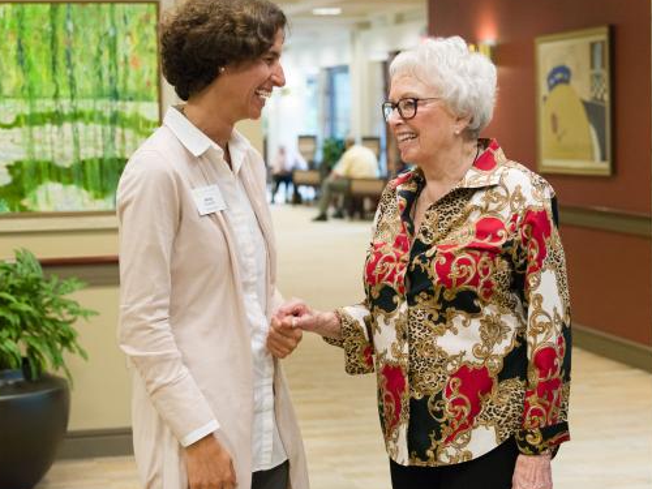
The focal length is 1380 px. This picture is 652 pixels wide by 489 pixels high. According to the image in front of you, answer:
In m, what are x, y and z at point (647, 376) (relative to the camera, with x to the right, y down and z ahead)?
(2.04, 0.83, 8.74)

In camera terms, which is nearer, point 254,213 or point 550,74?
point 254,213

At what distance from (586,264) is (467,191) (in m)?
7.41

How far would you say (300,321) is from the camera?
249 cm

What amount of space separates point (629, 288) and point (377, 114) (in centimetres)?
1551

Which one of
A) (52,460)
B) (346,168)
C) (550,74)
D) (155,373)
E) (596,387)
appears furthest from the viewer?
(346,168)

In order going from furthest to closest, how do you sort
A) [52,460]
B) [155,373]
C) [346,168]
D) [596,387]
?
1. [346,168]
2. [596,387]
3. [52,460]
4. [155,373]

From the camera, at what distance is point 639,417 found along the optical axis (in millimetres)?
7447

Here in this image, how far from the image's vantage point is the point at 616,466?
636 centimetres

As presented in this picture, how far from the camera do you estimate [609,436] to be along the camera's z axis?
7012 millimetres

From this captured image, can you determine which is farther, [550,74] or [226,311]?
[550,74]

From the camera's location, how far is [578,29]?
9.87 meters

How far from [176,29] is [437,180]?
24.6 inches

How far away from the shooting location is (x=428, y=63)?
2.66 meters

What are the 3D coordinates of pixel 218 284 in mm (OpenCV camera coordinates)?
(-189, 71, 2434)

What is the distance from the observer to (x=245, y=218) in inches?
99.7

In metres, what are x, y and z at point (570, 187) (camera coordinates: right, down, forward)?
(1.80, -0.42, 10.14)

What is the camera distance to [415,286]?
2.64m

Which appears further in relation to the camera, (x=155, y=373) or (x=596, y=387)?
(x=596, y=387)

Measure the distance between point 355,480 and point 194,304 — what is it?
3860 millimetres

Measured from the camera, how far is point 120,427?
21.9 feet

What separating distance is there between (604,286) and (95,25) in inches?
176

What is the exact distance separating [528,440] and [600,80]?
723cm
